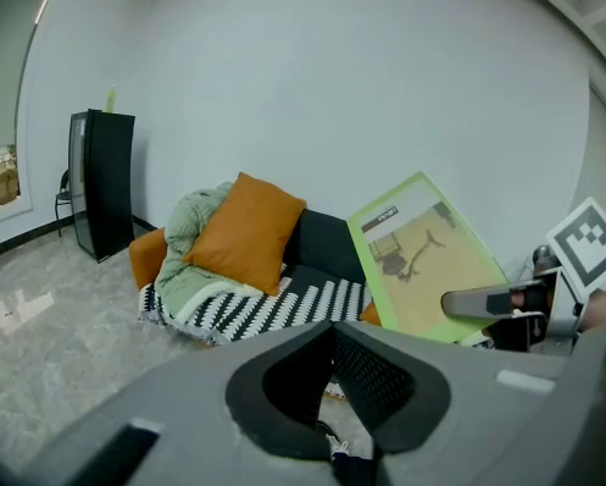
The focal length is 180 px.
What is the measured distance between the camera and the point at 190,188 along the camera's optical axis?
1229 mm

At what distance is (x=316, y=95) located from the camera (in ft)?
2.561

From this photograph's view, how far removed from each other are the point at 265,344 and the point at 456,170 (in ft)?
3.534

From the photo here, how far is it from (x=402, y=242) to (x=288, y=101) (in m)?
0.986

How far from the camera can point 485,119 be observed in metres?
0.537

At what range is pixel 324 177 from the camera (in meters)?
0.922

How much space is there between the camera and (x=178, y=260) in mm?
702

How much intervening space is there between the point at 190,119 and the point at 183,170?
1.189 feet

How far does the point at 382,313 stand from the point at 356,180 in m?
0.802

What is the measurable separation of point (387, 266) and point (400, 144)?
80.8 cm

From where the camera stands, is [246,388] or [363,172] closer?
[246,388]

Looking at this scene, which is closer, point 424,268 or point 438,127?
point 424,268

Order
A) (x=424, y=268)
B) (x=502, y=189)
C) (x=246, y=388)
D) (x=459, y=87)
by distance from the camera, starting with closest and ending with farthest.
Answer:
(x=246, y=388)
(x=424, y=268)
(x=459, y=87)
(x=502, y=189)

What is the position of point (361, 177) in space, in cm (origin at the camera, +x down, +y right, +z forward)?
(-33.3, 29.1, 86.5)

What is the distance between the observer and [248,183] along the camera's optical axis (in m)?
0.869

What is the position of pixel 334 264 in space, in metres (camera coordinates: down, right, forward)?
(0.114, 0.166, 0.960)

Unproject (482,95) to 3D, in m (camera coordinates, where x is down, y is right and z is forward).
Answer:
(-0.753, 0.878, 0.497)

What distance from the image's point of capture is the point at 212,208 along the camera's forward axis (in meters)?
0.797

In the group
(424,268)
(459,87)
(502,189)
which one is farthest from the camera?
(502,189)

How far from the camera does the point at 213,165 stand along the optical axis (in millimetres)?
1103

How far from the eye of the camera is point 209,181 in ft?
3.788

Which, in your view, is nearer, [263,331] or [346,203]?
[263,331]

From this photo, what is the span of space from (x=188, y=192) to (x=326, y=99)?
1116 millimetres
